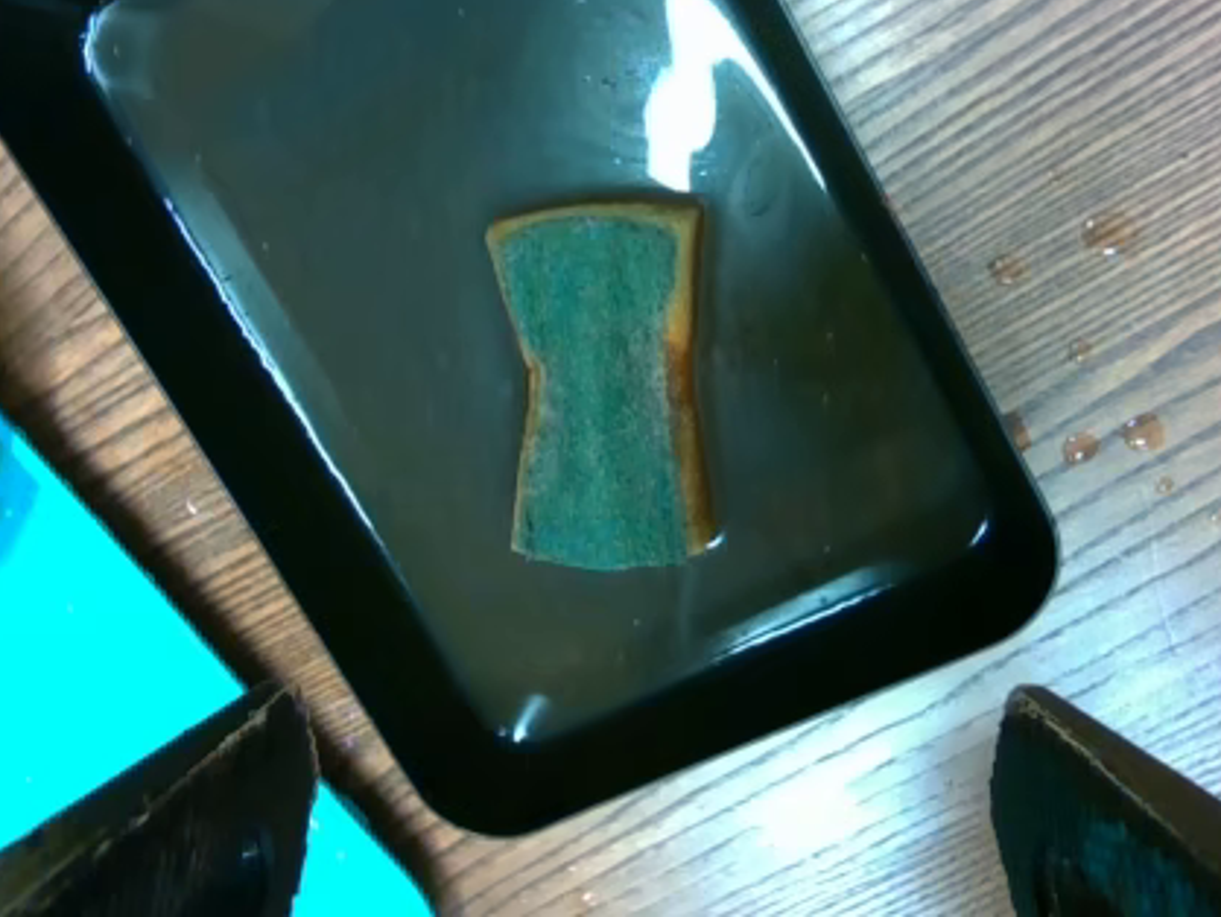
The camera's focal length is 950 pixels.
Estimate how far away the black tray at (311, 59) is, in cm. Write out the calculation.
Physical span ≈ 19.1 cm
Edges: (196, 435), (830, 102)
Span in the image = sqrt((830 - 196)^2 + (435 - 102)^2) = 716 px
Depth = focal length * physical span / span in the image = 950 * 19.1 / 716 = 25.3 cm
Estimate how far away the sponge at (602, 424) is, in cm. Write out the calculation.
Physical span ≈ 9.7 cm
Edges: (594, 206), (608, 568)
Span in the image = sqrt((608 - 594)^2 + (568 - 206)^2) = 362 px
Depth = focal length * physical span / span in the image = 950 * 9.7 / 362 = 25.5 cm
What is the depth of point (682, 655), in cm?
28.6
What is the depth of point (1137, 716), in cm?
27.1
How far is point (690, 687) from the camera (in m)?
0.285
